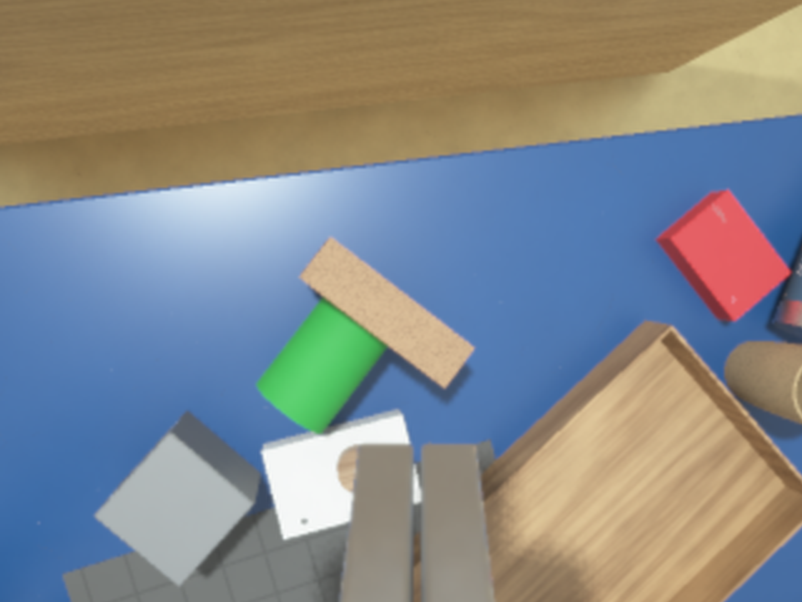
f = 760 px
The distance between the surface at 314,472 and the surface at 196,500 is 78 mm.
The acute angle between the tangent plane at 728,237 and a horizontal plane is 0 degrees.
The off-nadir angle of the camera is 8 degrees.
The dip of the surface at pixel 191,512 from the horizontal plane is 0 degrees.
